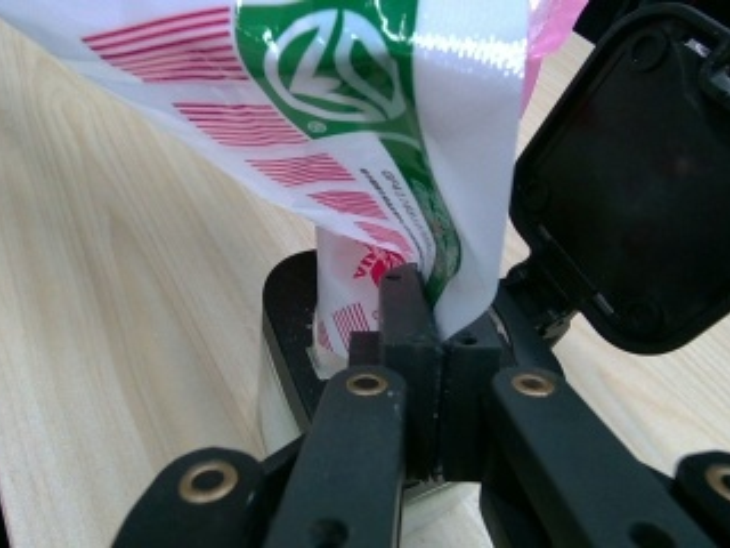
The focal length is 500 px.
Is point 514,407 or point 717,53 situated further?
point 717,53

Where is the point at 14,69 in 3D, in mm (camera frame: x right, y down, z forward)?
(-218, -127, 313)

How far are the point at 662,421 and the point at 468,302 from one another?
20.9 centimetres

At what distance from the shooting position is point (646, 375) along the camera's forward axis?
251 mm

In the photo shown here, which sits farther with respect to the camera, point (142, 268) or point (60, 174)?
point (60, 174)

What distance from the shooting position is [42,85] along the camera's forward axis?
308 mm

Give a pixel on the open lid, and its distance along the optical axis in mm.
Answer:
(680, 186), 120 mm

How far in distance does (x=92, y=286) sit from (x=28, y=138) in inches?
4.54

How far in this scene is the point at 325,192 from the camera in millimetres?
93

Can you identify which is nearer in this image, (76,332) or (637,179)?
(637,179)

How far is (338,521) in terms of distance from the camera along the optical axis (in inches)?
1.95

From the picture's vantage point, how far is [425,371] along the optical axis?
0.08m

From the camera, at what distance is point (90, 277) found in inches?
8.91

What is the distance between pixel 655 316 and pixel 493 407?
0.264 ft

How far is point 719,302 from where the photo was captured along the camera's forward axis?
0.377ft

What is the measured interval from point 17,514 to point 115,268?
106 millimetres

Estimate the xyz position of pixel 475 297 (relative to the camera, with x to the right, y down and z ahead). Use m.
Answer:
(0.019, 0.004, 0.083)

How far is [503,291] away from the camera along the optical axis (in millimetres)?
157
